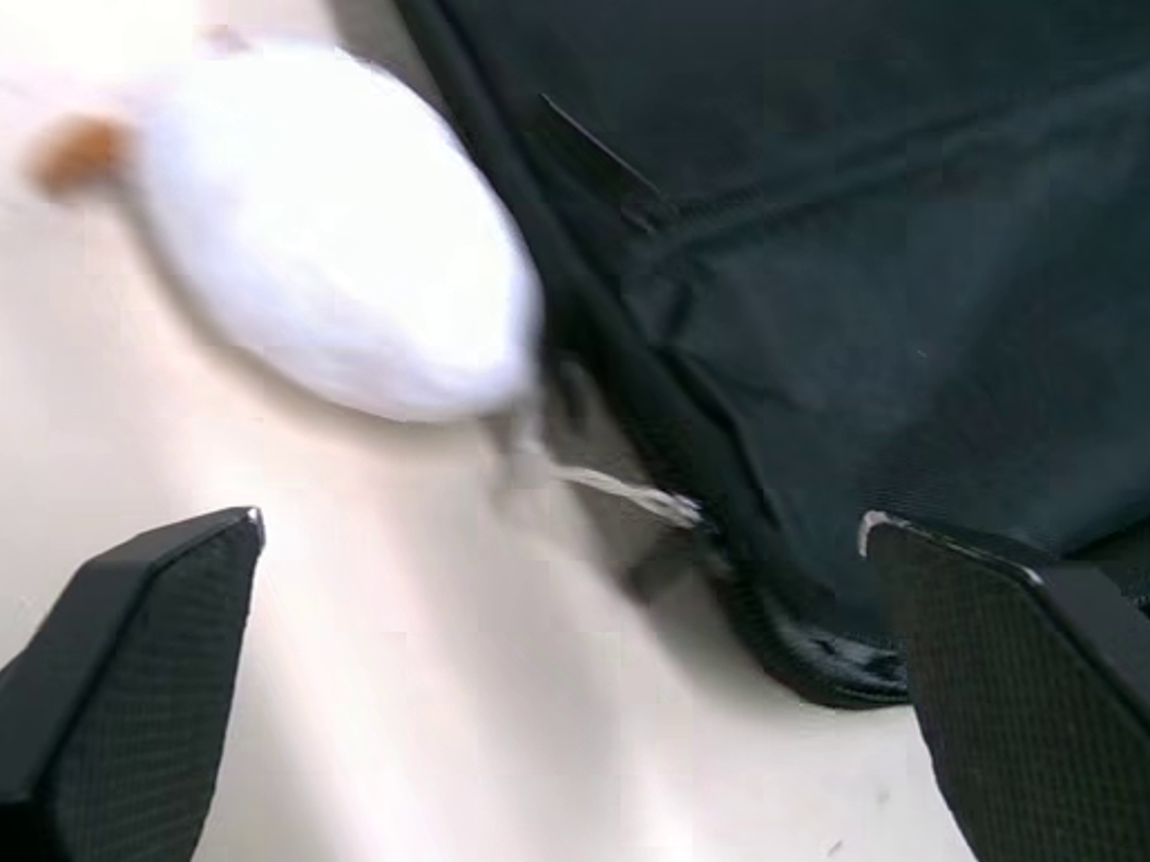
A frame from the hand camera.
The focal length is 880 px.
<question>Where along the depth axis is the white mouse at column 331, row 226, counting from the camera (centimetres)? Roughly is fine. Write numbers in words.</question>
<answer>seventeen centimetres</answer>
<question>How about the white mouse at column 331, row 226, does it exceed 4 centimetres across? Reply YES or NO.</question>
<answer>YES</answer>
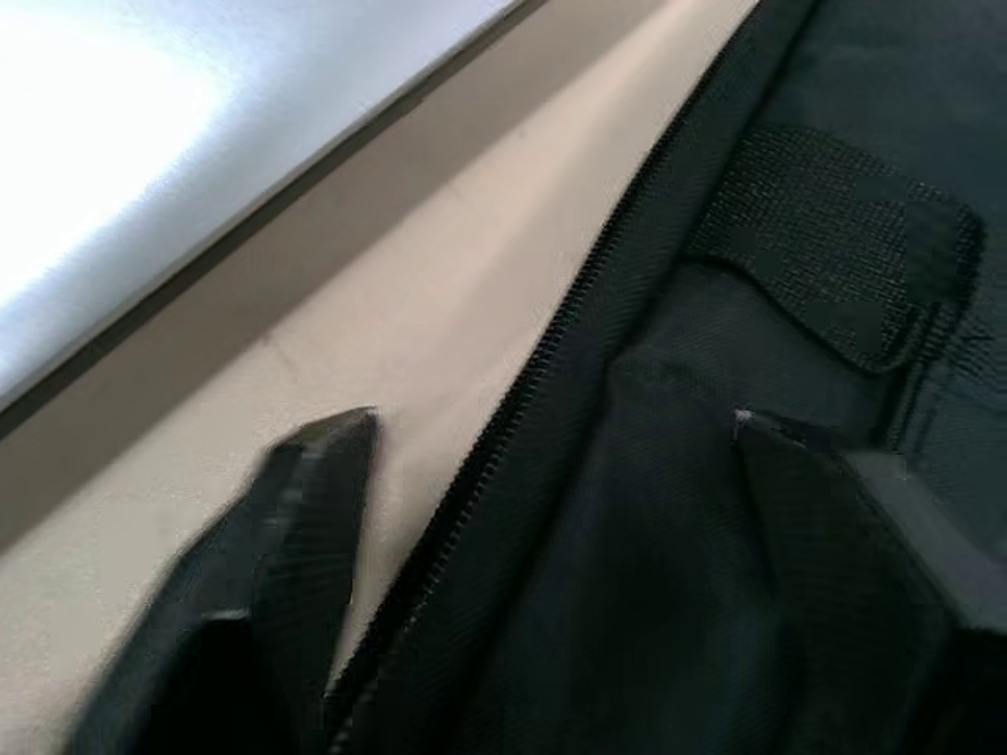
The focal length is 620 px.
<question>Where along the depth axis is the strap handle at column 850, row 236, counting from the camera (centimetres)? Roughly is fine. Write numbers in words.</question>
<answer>twelve centimetres</answer>
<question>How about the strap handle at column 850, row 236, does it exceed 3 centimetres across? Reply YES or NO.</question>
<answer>YES</answer>
